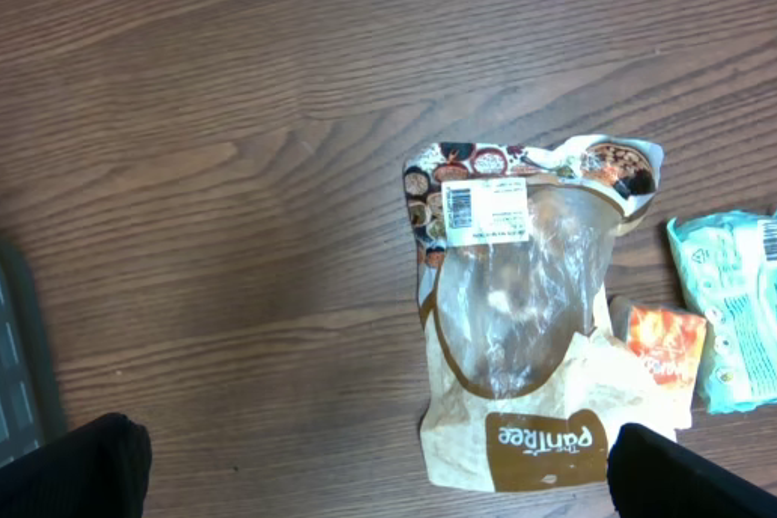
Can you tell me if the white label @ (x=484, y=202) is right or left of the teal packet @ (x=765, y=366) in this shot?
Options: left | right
left
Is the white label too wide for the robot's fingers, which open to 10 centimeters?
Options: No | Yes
No
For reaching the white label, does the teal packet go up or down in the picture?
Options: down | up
up
